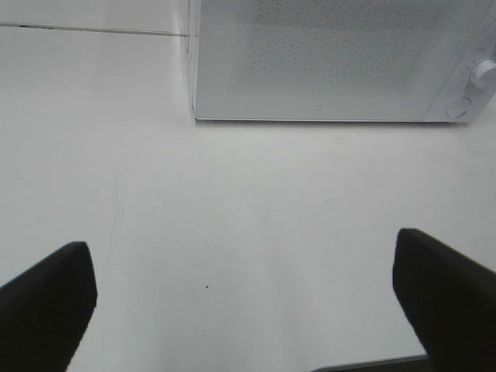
The microwave located at (x=267, y=60) lies roughly 37 cm from the fingertips.
